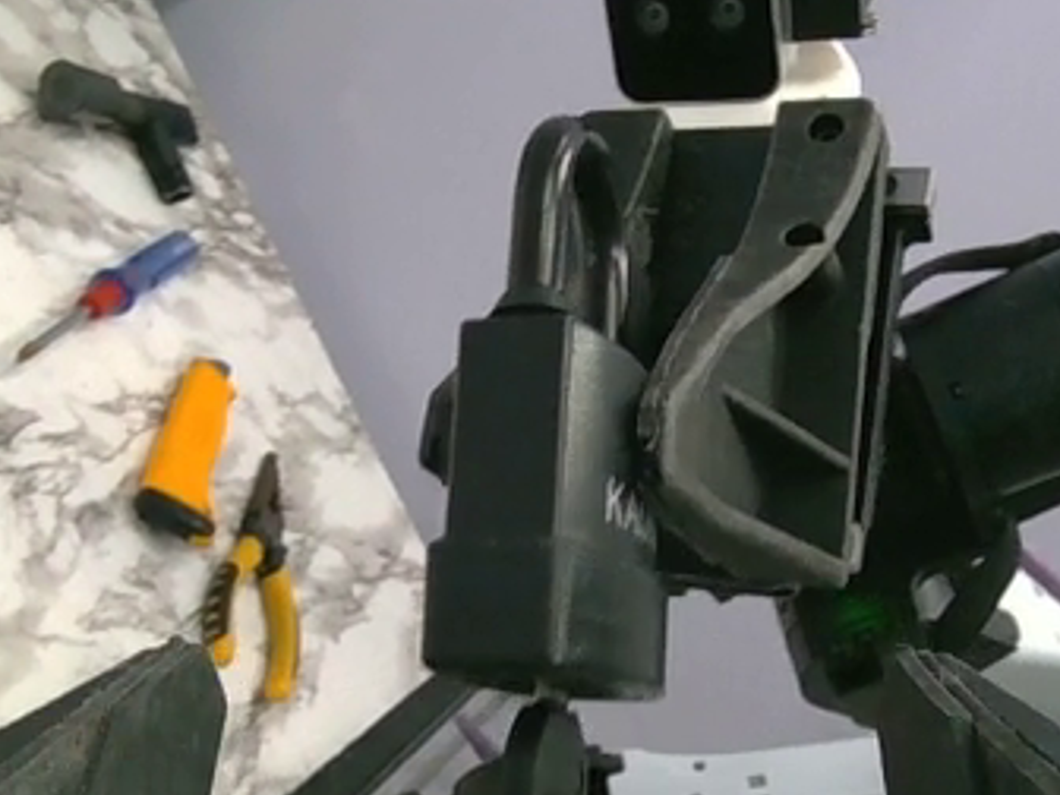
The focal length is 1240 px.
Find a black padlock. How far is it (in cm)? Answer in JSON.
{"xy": [547, 600], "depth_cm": 15.4}
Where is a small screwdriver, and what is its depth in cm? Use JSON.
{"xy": [111, 288], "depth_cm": 60.4}
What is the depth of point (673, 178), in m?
0.272
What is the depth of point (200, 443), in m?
0.616
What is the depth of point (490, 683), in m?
0.165
